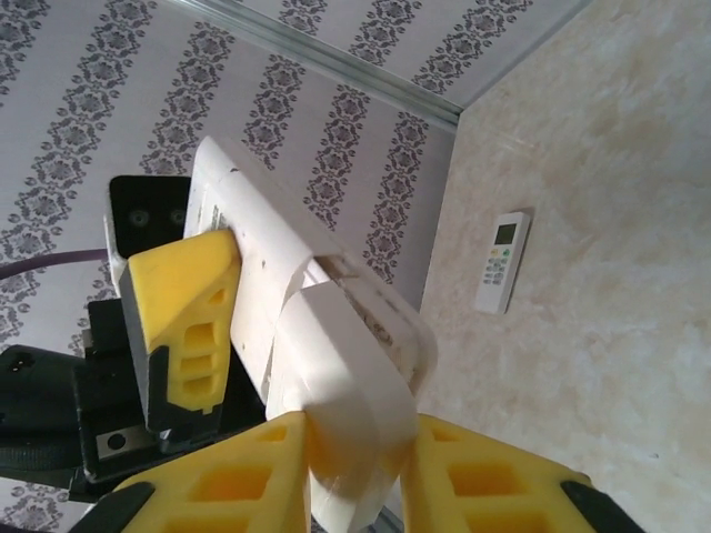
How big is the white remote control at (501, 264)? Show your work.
Physical size: about 13.2 cm
Edge pixels: (488, 313), (515, 212)
Size in pixels = sqrt((515 - 488)^2 + (313 - 212)^2) = 105 px
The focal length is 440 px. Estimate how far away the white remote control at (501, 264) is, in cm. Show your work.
Depth = focal length * physical size / size in pixels = 440 * 13.2 / 105 = 55.3 cm
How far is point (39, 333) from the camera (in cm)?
61.9
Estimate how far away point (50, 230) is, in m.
0.647
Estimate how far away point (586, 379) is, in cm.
39.4
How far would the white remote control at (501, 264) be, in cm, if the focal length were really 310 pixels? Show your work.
Depth = focal length * physical size / size in pixels = 310 * 13.2 / 105 = 39.0 cm
